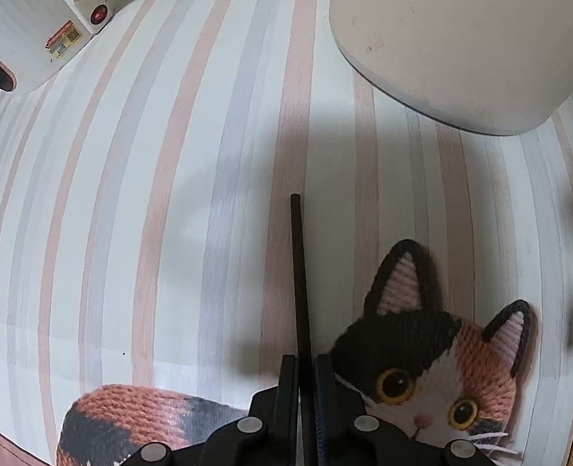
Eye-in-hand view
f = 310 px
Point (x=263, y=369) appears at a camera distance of 12.6 centimeters.
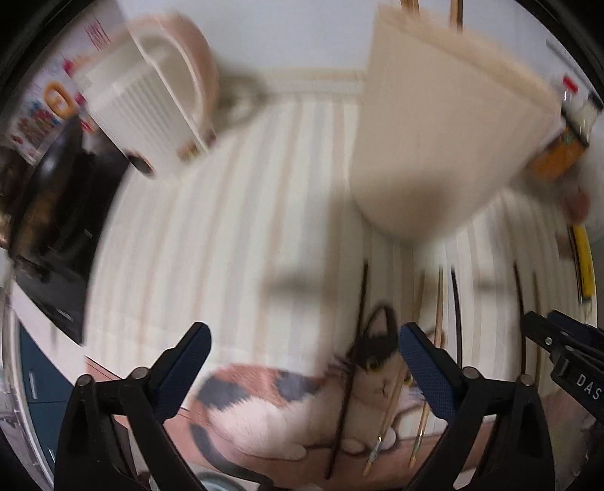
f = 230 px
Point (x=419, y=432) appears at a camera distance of 17.6 centimeters.
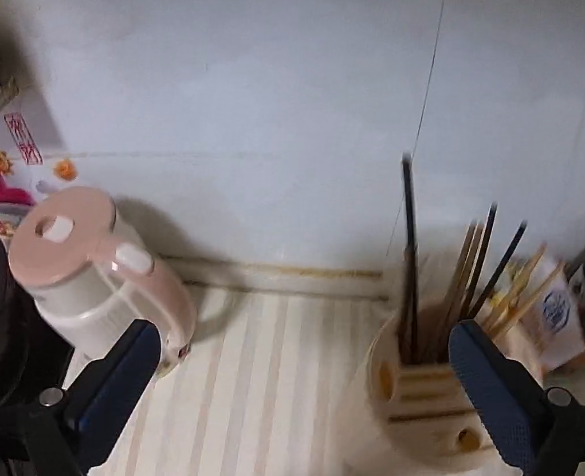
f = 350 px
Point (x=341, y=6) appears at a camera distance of 21.8 centimeters.
